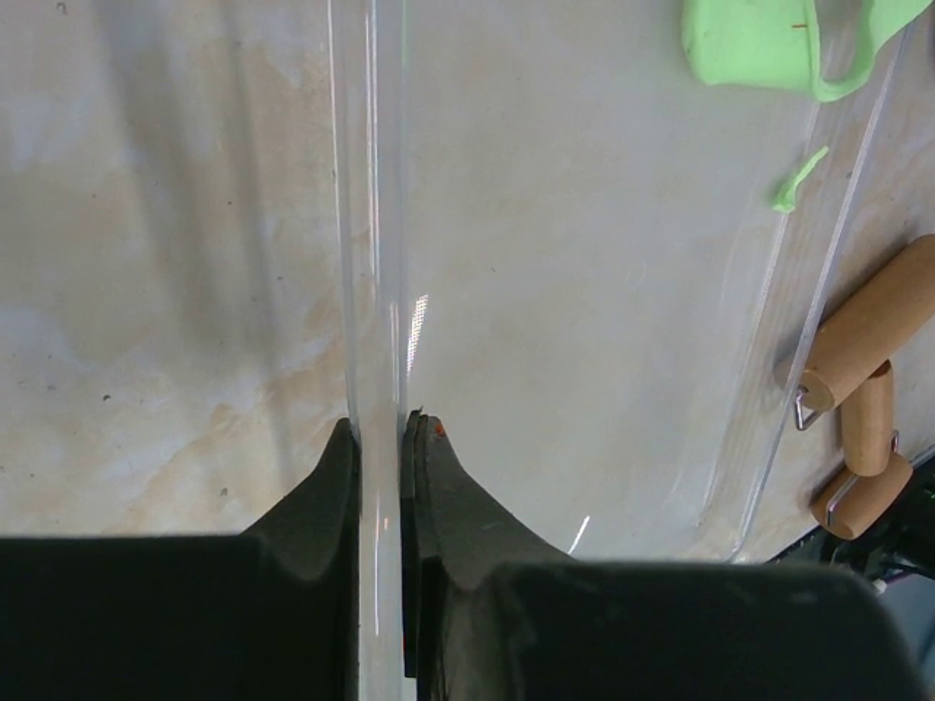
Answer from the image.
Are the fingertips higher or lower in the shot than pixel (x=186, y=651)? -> higher
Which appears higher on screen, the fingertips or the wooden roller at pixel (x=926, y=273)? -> the wooden roller at pixel (x=926, y=273)
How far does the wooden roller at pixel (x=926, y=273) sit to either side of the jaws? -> right: 25.5 cm
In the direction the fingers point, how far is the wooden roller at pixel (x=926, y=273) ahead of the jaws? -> approximately 13.9 cm
